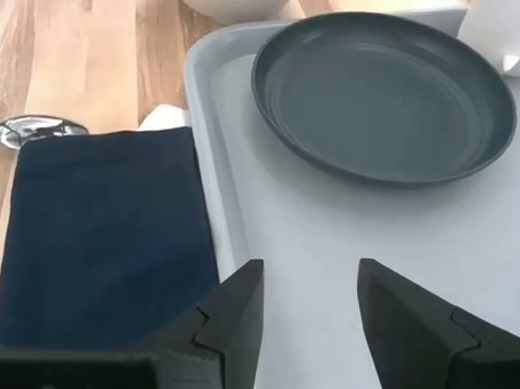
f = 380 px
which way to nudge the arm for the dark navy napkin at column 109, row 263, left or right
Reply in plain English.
Relative to the gripper, the dark navy napkin at column 109, row 263 is on the left.
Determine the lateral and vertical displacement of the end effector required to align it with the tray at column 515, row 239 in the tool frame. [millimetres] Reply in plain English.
The in-plane displacement from the gripper axis to the tray at column 515, row 239 amounts to 149 millimetres right and 50 millimetres down.
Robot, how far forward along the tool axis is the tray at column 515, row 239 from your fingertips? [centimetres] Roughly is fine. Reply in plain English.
Along the tool axis, the tray at column 515, row 239 sits beyond the tool tip by 13 centimetres.
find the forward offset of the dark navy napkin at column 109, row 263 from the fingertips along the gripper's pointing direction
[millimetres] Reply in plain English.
In the gripper's forward direction, the gap from the tips to the dark navy napkin at column 109, row 263 measures 92 millimetres.
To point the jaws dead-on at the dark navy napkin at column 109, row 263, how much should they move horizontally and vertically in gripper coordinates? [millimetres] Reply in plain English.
Aligning the claw with the dark navy napkin at column 109, row 263 in gripper coordinates takes 106 millimetres left and 48 millimetres down.
